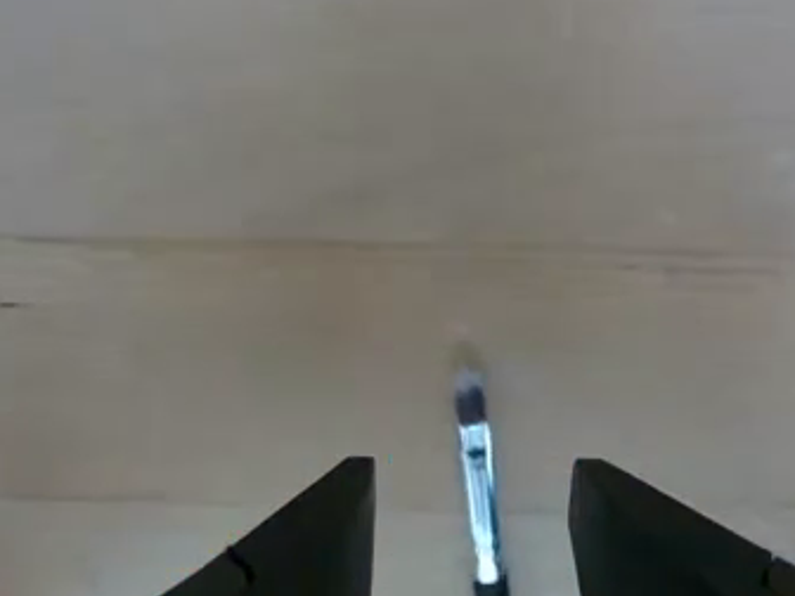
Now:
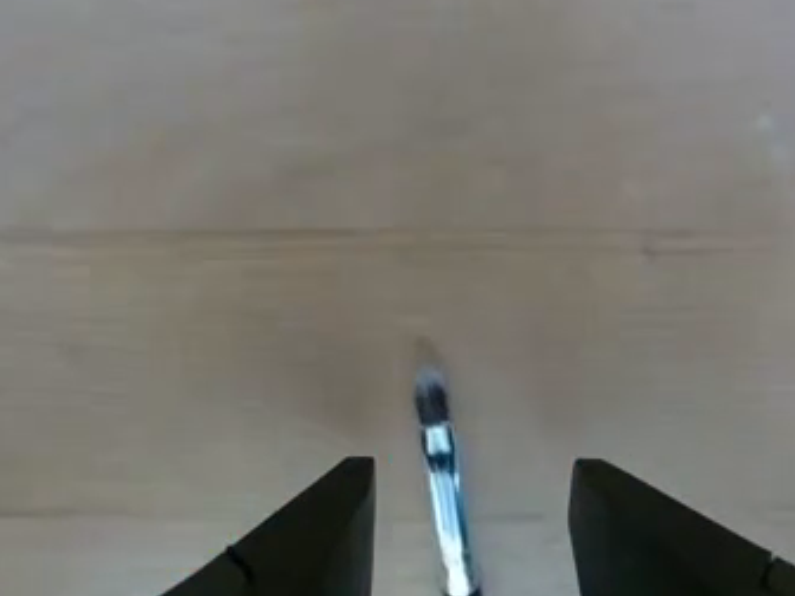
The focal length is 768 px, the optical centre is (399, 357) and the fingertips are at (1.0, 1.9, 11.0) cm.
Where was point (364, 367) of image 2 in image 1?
[404, 370]
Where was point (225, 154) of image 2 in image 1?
[283, 174]
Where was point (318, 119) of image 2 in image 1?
[368, 144]
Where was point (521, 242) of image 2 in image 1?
[554, 259]
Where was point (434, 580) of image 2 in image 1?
[466, 568]
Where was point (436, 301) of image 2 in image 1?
[476, 310]
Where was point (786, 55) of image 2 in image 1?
out of view
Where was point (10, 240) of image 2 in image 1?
[82, 246]
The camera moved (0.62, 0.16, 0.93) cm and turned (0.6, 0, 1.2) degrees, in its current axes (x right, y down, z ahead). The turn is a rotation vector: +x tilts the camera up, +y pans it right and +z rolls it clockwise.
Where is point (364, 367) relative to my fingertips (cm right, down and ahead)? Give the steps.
Match in image 1: (404, 370)
Lens distortion: small
Corrected for the turn = (404, 370) rotated by (-0.6, 0, -1.2) degrees = (404, 378)
Shift in x = 404 - 364 = 40 px
Pixels from centre = 404 - 399 = 5 px
Depth = (focal length × move right - pixels from centre × move ahead) / shift = (768 × 0.62 - 5 × 0.93) / 40 = (476.16 - 4.65) / 40 = 471.51 / 40 = 11.8 cm
Right of the camera = (x - centre x) × depth / focal length = (364 - 399) × 11.8 / 768 = -0.5 cm
Down from the camera = (y - centre y) × depth / focal length = (367 - 357) × 11.8 / 768 = 0.2 cm
From the fingertips = (right, down, depth) - fingertips = (-0.5, 0.2, 11.8) - (1.0, 1.9, 11.0) = (-1.5, -1.7, 0.8) cm
Between the fingers? maybe
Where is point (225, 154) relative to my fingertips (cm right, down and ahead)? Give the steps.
Match in image 1: (283, 174)
Lens distortion: small
Corrected for the turn = (283, 174) rotated by (-0.6, 0, -1.2) degrees = (280, 185)
Shift in x = 280 - 225 = 55 px
Pixels from centre = 280 - 399 = -119 px
Depth = (focal length × move right - pixels from centre × move ahead) / shift = (768 × 0.62 - (-119) × 0.93) / 55 = (476.16 - (-110.67)) / 55 = 586.83 / 55 = 10.7 cm
Right of the camera = (x - centre x) × depth / focal length = (225 - 399) × 10.7 / 768 = -2.4 cm
Down from the camera = (y - centre y) × depth / focal length = (154 - 357) × 10.7 / 768 = -2.8 cm
From the fingertips = (right, down, depth) - fingertips = (-2.4, -2.8, 10.7) - (1.0, 1.9, 11.0) = (-3.4, -4.7, -0.3) cm
Between the fingers? no
